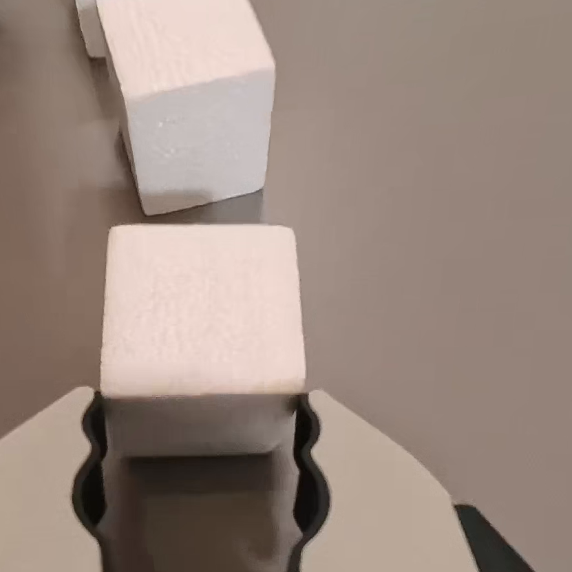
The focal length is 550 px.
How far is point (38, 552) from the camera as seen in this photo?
7.0cm

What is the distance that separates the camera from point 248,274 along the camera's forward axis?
0.144 meters

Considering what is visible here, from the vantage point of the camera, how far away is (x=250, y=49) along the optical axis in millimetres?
192

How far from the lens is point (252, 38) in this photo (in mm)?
195

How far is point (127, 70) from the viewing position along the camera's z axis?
18.3cm
